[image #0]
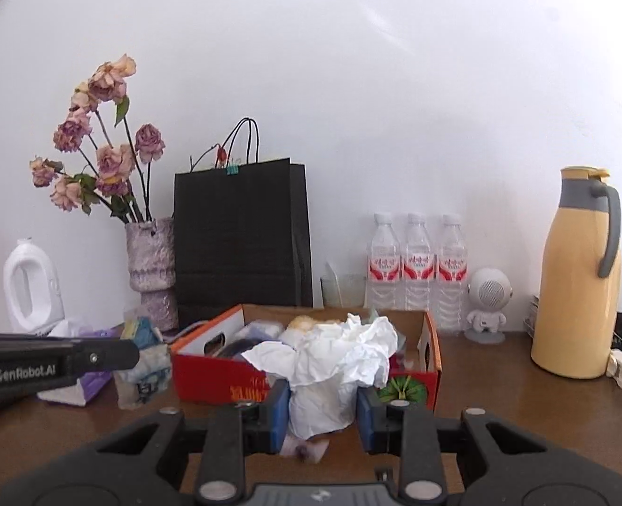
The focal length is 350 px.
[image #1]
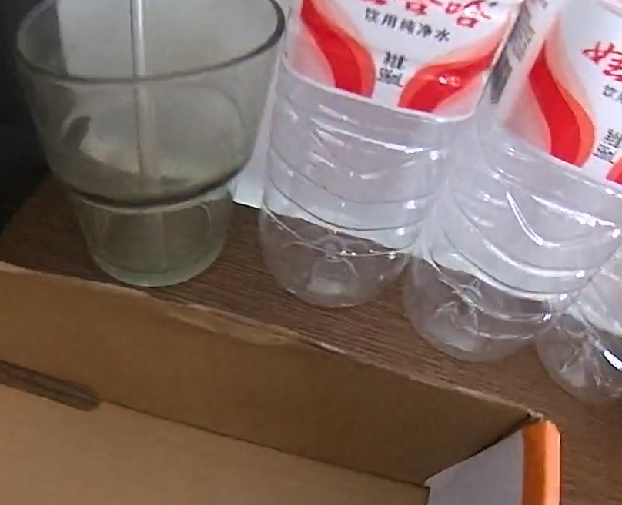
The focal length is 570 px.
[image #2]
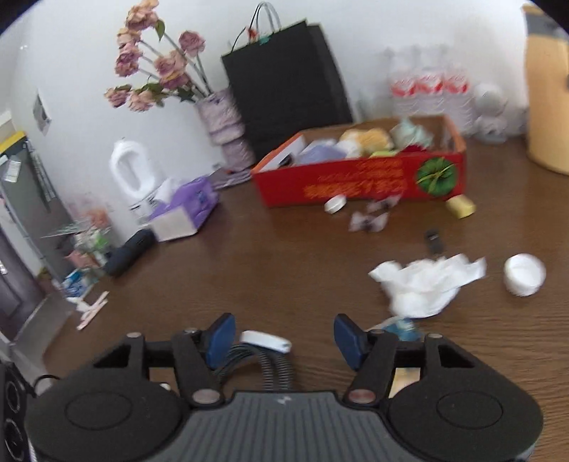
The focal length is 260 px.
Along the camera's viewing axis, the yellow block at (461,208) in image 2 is 26.8 cm out.
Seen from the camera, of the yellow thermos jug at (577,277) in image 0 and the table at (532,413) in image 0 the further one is the yellow thermos jug.
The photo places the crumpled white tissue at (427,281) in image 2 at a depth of 19.0 cm.
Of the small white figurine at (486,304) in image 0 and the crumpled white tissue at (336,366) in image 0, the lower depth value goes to the crumpled white tissue.
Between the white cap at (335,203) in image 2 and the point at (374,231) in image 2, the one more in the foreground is the point at (374,231) in image 2.
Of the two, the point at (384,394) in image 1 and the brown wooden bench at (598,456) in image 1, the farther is the brown wooden bench at (598,456) in image 1.
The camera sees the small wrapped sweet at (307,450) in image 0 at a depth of 29.5 cm.
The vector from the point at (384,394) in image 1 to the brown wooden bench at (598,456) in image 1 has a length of 13.0 cm.
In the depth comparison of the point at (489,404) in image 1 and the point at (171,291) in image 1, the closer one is the point at (489,404) in image 1.
